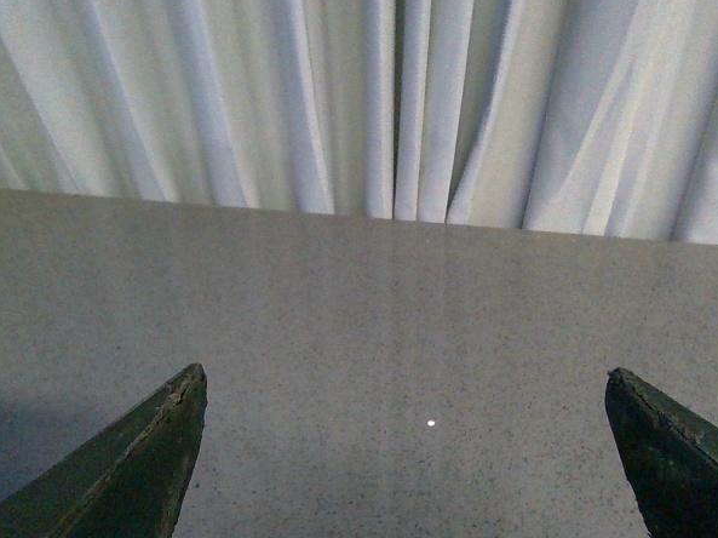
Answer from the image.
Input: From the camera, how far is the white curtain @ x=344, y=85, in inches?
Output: Roughly 24.3 inches.
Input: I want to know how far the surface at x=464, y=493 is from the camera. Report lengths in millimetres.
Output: Roughly 321 millimetres.
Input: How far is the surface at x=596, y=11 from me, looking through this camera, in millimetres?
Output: Roughly 468 millimetres.
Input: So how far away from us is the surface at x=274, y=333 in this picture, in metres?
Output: Roughly 0.476 metres.
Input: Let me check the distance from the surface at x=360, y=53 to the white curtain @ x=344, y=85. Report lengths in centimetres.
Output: Roughly 4.7 centimetres.
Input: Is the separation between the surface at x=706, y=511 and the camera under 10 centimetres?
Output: Yes.
